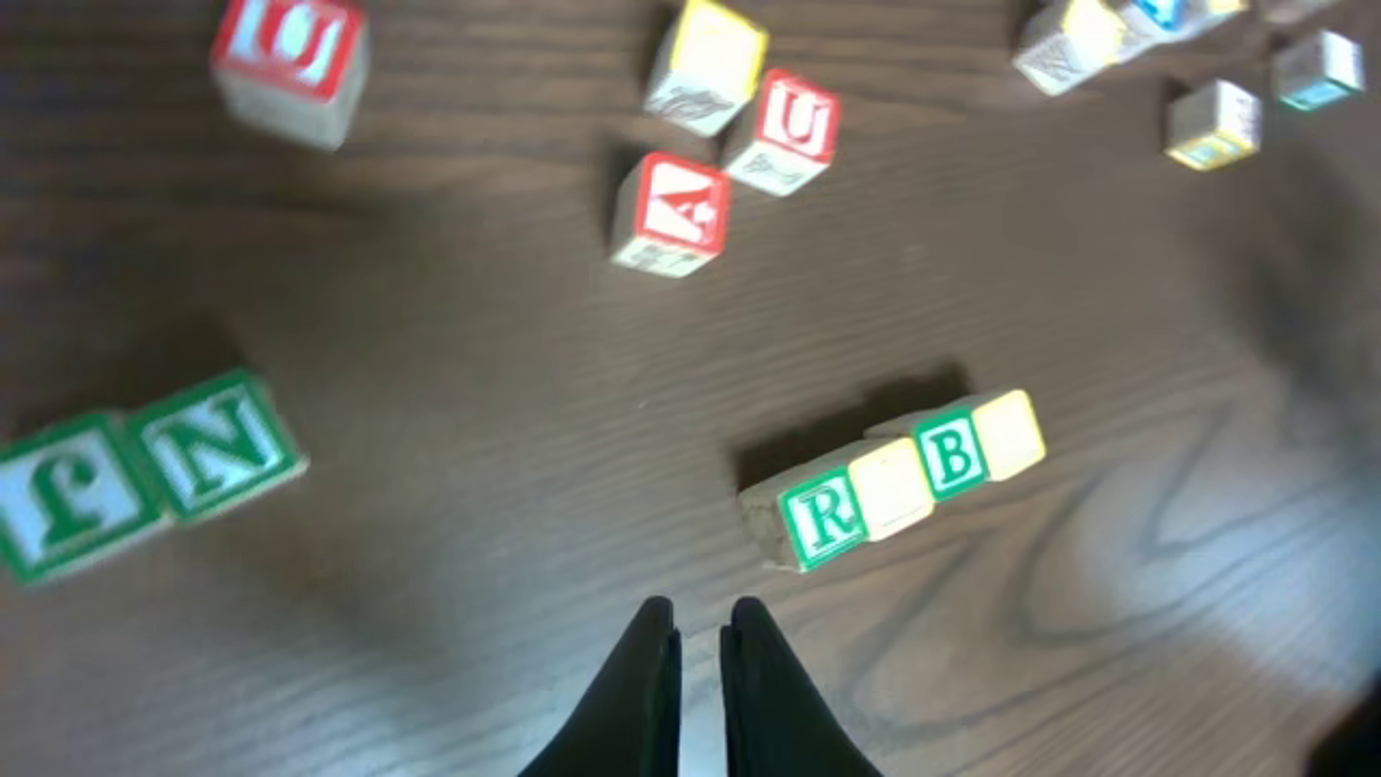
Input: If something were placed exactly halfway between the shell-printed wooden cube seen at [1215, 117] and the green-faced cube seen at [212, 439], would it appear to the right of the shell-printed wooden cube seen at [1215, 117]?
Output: no
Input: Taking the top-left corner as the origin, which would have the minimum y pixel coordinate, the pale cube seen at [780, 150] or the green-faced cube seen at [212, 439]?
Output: the pale cube
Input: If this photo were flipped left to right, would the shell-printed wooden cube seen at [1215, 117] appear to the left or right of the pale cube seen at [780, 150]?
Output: left
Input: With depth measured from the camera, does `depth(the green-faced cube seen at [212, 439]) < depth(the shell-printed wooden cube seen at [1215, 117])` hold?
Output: yes
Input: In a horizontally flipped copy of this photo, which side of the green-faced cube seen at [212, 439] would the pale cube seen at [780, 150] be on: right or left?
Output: left
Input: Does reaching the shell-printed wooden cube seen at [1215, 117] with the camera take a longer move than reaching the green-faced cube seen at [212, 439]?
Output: yes
